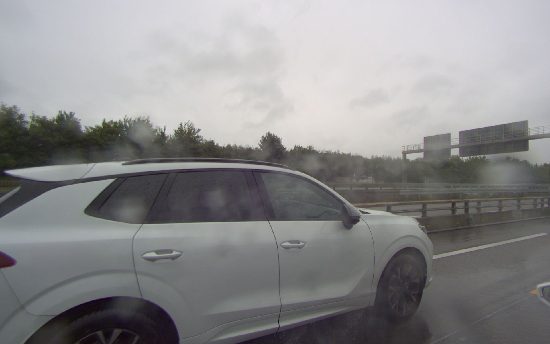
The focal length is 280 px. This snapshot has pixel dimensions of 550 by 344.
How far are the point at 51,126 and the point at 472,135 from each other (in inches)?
2298

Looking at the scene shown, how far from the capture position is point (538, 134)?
38335 millimetres

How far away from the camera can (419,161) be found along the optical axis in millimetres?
62941

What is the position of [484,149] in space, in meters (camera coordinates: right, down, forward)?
(33.05, -3.76, 44.98)

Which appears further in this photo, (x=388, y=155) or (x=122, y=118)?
(x=388, y=155)

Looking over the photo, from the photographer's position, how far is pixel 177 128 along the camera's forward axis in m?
37.4

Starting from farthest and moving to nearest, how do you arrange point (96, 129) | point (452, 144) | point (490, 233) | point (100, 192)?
point (452, 144) → point (96, 129) → point (490, 233) → point (100, 192)

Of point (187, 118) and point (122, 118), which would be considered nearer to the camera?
point (122, 118)

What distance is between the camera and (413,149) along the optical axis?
54.2 m

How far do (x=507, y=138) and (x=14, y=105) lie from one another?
2440 inches

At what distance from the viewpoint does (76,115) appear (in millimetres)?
31389

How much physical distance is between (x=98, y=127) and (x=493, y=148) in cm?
5526

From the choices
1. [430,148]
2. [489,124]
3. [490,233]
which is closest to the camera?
[490,233]

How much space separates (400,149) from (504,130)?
16.8 m

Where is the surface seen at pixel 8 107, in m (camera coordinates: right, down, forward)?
(-27.61, -6.56, 29.01)

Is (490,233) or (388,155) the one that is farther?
(388,155)

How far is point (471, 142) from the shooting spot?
45.2 m

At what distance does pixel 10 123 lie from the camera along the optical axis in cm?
2816

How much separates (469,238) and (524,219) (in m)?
3.33

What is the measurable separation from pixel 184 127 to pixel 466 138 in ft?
147

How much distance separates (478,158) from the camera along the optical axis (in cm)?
7487

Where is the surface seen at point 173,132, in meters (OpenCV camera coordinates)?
(-14.21, -5.53, 38.55)

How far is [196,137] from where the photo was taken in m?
39.0
